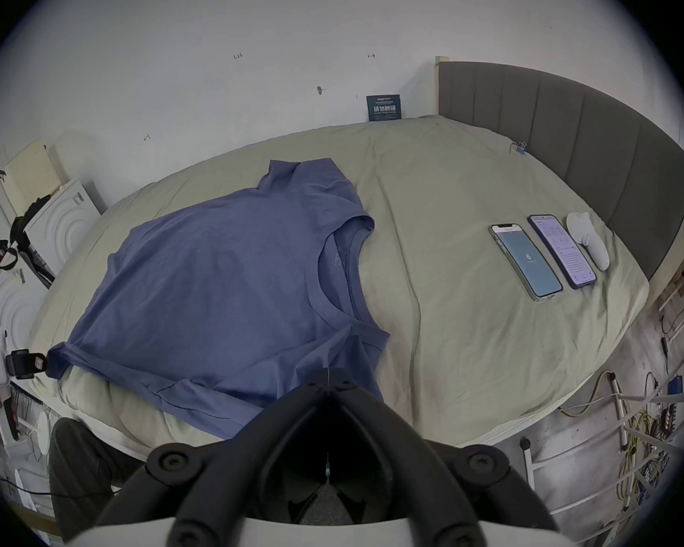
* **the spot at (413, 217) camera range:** 35 cm.
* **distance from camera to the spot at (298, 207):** 40 cm.
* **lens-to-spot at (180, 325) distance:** 26 cm.
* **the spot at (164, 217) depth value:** 47 cm.
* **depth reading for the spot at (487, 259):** 28 cm.
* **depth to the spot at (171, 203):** 55 cm.
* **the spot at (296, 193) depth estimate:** 43 cm.
